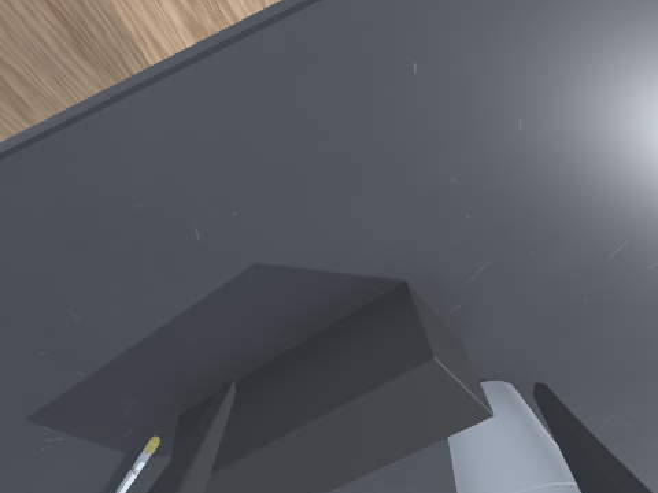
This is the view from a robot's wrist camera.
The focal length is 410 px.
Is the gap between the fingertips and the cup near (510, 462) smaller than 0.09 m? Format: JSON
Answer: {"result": false}
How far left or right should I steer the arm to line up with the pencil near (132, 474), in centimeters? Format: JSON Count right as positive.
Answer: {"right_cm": -18.2}
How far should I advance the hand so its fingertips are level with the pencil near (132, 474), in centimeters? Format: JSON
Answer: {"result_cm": 15.4}
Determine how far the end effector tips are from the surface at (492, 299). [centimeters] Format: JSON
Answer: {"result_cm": 18.6}
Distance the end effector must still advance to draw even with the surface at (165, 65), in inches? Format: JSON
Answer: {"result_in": 3.9}
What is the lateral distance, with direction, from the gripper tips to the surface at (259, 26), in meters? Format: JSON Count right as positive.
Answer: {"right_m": -0.042}
